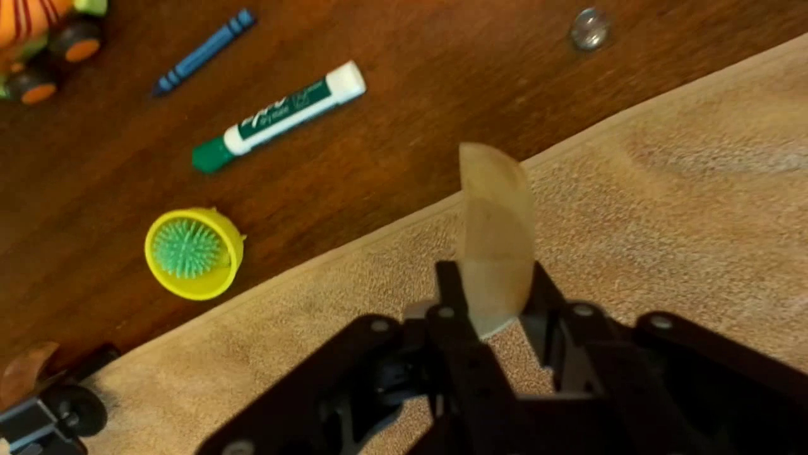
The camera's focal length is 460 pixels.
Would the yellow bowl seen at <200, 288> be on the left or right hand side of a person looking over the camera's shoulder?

left

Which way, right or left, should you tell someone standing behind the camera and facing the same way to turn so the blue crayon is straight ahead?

left

